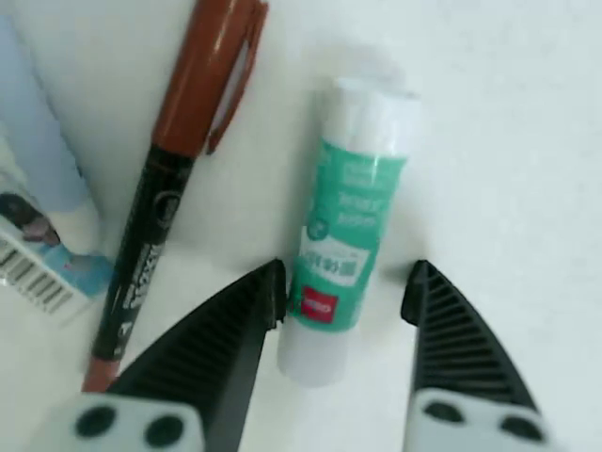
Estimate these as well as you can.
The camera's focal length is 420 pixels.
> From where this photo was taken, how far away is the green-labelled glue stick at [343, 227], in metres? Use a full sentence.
In this image, the depth of the green-labelled glue stick at [343, 227] is roughly 0.116 m.
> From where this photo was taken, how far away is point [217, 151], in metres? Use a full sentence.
In this image, the depth of point [217, 151] is roughly 0.128 m.
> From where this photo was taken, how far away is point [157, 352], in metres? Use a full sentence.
In this image, the depth of point [157, 352] is roughly 0.093 m.
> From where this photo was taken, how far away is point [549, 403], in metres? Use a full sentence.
In this image, the depth of point [549, 403] is roughly 0.169 m.
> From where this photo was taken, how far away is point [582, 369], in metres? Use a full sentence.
In this image, the depth of point [582, 369] is roughly 0.162 m.
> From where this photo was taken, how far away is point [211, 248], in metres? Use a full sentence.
In this image, the depth of point [211, 248] is roughly 0.145 m.
